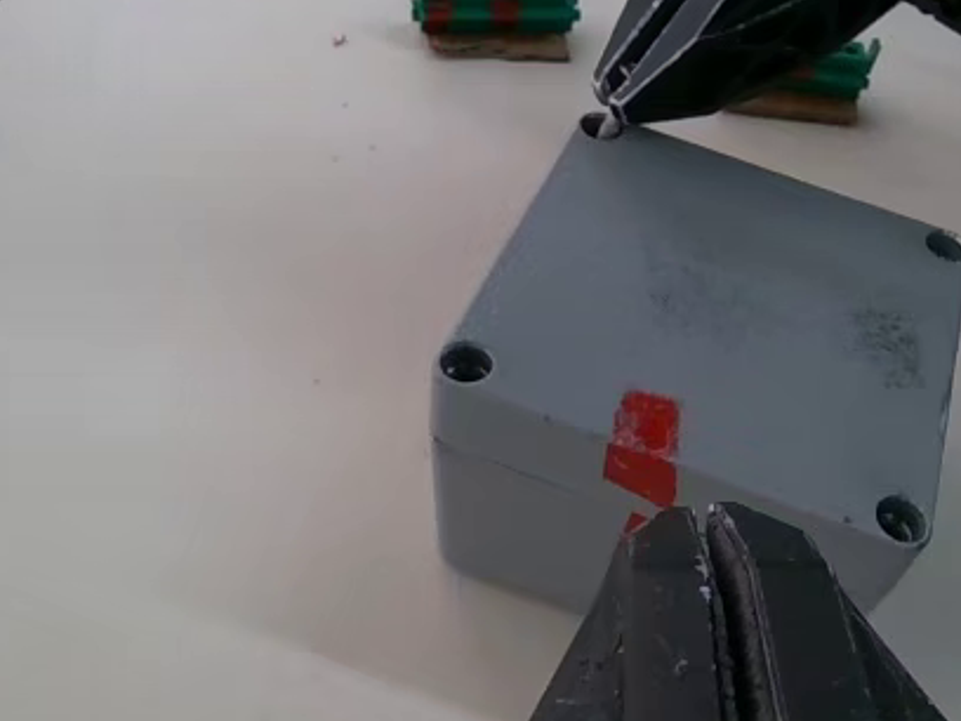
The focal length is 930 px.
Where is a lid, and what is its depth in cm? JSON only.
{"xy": [719, 338], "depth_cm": 13.2}
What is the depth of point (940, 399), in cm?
13.2
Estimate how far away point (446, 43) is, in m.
0.24
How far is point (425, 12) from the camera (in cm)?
23.7
